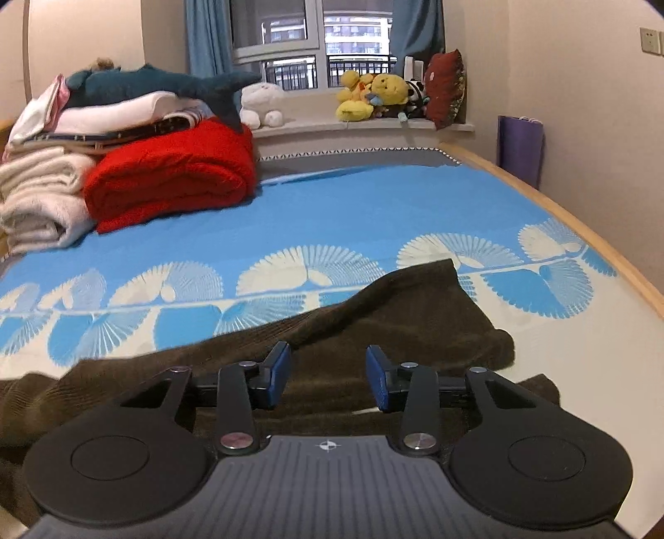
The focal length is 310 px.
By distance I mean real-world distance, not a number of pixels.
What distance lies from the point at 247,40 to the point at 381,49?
0.93 m

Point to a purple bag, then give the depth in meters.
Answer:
[521, 145], 1.028 meters

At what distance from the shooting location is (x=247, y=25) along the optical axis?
61.90 inches

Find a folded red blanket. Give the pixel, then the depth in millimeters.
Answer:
(170, 178), 777 millimeters

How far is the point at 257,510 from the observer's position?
0.128ft

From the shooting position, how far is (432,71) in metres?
1.19

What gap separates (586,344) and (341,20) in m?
2.26

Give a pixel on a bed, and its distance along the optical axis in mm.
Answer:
(374, 207), 798 mm

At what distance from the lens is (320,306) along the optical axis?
19.87 inches

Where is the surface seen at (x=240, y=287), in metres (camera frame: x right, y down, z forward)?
(-0.165, 0.015, 0.559)

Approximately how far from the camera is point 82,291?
0.58 metres

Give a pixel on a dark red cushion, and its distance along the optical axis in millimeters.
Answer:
(446, 87), 1127 millimeters

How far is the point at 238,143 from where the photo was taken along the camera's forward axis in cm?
89.5

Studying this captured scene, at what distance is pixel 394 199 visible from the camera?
835mm

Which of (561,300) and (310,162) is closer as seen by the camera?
(561,300)

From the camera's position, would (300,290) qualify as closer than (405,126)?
Yes

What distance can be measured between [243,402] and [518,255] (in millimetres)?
659

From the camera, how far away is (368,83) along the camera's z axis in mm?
1258

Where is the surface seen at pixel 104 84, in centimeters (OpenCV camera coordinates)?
(-82.4, -71.1, 74.3)

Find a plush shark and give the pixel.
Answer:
(158,85)

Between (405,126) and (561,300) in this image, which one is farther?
(405,126)

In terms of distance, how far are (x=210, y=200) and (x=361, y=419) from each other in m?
0.77

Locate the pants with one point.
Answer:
(394, 324)
